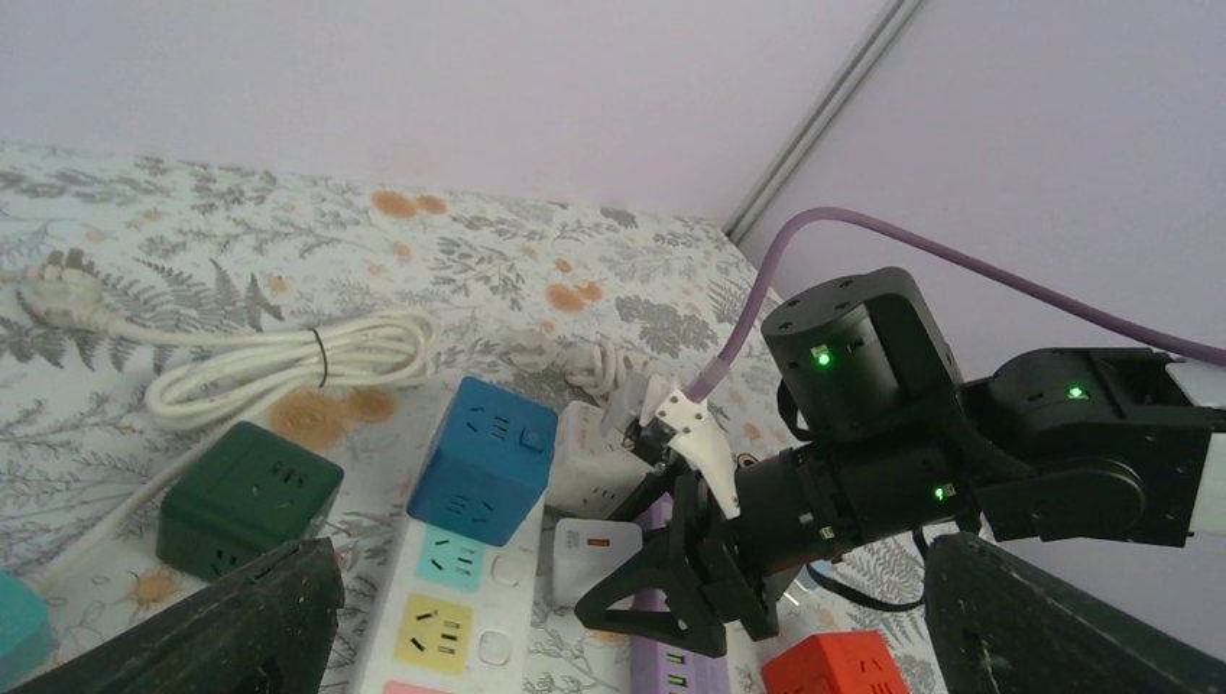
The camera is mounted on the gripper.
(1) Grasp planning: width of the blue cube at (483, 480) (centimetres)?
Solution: Around 6.0cm.
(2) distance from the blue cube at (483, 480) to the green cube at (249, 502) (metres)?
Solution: Around 0.104m.
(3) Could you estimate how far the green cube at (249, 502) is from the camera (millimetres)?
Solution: Around 276mm.
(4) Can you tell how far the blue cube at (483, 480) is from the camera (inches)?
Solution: Around 12.4in.
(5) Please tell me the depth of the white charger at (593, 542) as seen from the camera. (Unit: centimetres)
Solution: Around 35.7cm.
